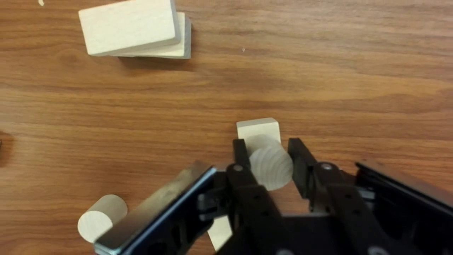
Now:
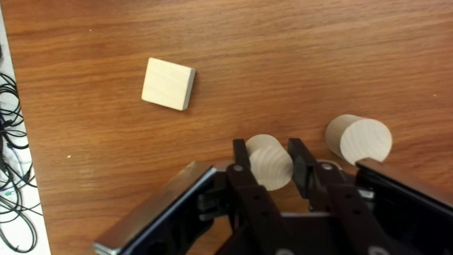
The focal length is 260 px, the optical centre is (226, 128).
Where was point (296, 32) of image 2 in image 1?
[80, 122]
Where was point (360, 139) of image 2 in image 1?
[89, 219]
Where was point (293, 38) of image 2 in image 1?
[78, 126]
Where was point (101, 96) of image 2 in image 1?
out of view
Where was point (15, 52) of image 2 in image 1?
out of view
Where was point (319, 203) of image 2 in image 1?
on the gripper
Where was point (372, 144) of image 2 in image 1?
[97, 224]
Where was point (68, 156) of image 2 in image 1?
out of view
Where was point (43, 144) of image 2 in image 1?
out of view
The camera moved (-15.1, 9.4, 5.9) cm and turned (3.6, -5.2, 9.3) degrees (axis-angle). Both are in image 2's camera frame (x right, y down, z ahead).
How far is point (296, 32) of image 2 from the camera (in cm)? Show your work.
Match in image 1: (80, 122)
Lens distortion: small
Without the rotation = (80, 122) rotated by (-3.6, 5.2, -9.3) degrees = (111, 159)
Parallax in x = 111 - 296 = -185 px
Pixels from centre = 111 - 226 = -115 px
Depth = (focal length * move right - pixels from centre * move ahead) / parallax = (260 * (-15.1) - (-115) * 5.9) / (-185) = (-3926 - (-678.5)) / (-185) = -3247.5 / (-185) = 17.6 cm
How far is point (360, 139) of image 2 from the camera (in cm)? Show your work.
Match in image 1: (89, 219)
Lens distortion: small
Without the rotation = (89, 219) rotated by (-3.6, 5.2, -9.3) degrees = (132, 253)
Parallax in x = 132 - 360 = -228 px
Pixels from centre = 132 - 226 = -94 px
Depth = (focal length * move right - pixels from centre * move ahead) / parallax = (260 * (-15.1) - (-94) * 5.9) / (-228) = (-3926 - (-554.6)) / (-228) = -3371.4 / (-228) = 14.8 cm
